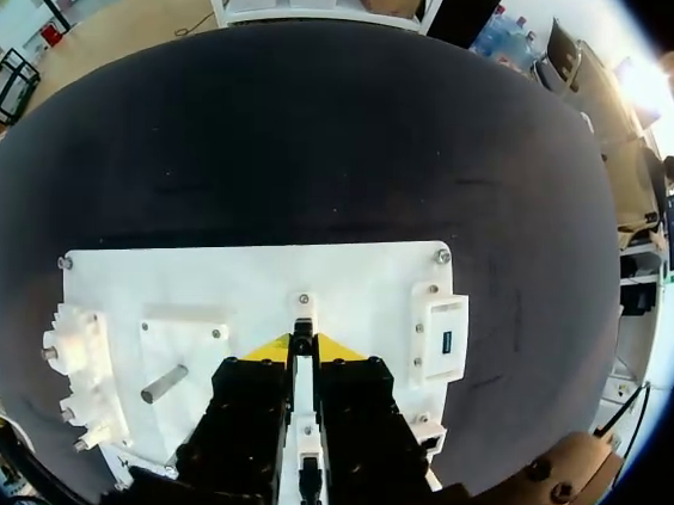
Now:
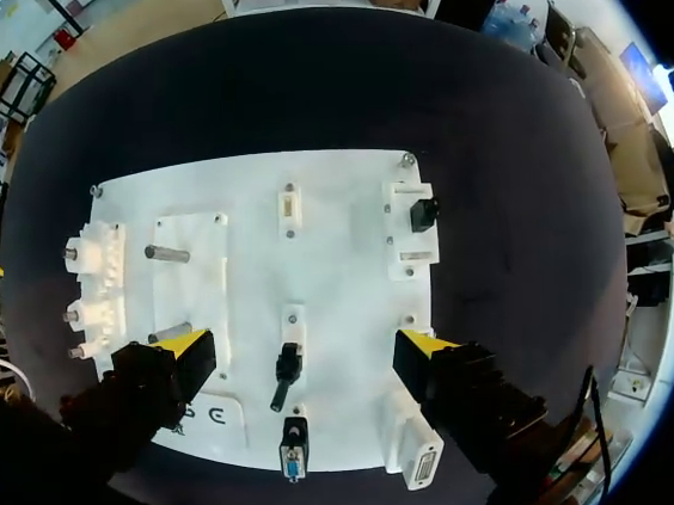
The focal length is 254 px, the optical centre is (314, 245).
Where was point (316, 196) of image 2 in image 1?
[333, 304]
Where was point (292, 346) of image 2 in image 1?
[312, 462]
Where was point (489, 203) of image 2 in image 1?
[510, 288]
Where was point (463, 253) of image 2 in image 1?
[480, 346]
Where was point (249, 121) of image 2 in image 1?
[245, 192]
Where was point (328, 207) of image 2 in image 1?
[348, 317]
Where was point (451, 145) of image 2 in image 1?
[480, 224]
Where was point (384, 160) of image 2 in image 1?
[414, 256]
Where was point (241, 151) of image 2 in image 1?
[238, 236]
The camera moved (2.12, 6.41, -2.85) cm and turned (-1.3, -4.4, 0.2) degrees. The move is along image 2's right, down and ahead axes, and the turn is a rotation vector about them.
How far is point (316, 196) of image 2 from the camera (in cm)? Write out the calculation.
Match in image 1: (333, 304)
Lens distortion: small
Without the rotation = (333, 304) rotated by (1.3, 4.4, -0.2) degrees = (353, 298)
Shift in y = 298 - 196 = 102 px
Pixels from centre = 298 - 245 = 53 px
Depth = (focal length · move down - pixels from centre · move ahead) / shift = (254 · 6.41 - 53 · (-2.85)) / 102 = (1628.14 - (-151.05)) / 102 = 1779.19 / 102 = 17.4 cm
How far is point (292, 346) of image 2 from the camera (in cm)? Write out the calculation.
Match in image 1: (312, 462)
Lens distortion: too large to triangulate
Depth ≈ 13.9 cm
